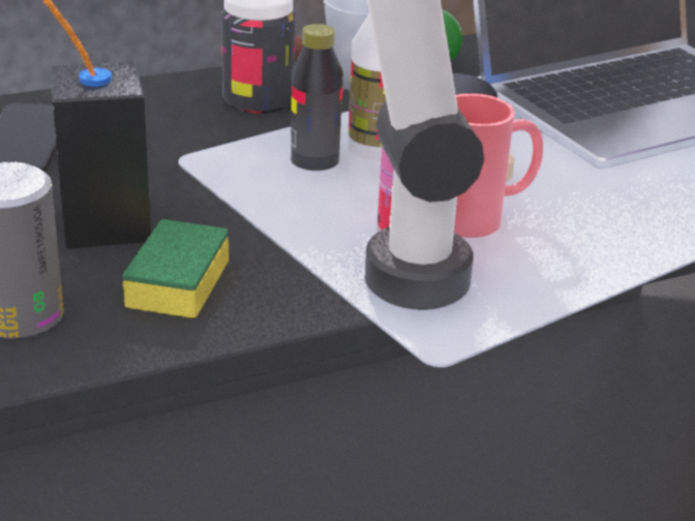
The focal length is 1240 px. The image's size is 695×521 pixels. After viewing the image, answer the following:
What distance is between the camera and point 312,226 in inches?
43.99

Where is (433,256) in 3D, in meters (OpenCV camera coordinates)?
(0.070, -0.003, 1.004)

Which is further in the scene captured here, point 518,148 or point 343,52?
point 343,52

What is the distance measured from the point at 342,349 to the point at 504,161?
229 millimetres

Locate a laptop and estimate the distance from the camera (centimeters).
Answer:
(602, 73), 141.2 centimeters

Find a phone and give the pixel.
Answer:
(21, 138)

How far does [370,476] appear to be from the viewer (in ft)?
6.181

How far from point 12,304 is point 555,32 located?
73.5cm

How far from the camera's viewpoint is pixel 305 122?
3.881 feet

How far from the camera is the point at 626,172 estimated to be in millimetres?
1235

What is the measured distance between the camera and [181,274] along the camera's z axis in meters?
0.987

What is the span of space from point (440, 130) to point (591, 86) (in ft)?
1.650

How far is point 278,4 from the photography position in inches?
49.68

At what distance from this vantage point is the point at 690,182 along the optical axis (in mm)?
1222

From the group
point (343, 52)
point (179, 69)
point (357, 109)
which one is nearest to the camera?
point (357, 109)

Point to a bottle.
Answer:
[316, 101]

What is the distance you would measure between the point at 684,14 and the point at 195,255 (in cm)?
77.5

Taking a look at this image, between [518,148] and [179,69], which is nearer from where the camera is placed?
[518,148]

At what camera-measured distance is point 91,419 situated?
1.937m

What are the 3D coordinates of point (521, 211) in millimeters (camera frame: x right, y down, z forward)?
(163, -46, 1158)

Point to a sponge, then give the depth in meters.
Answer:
(176,268), 0.994 meters
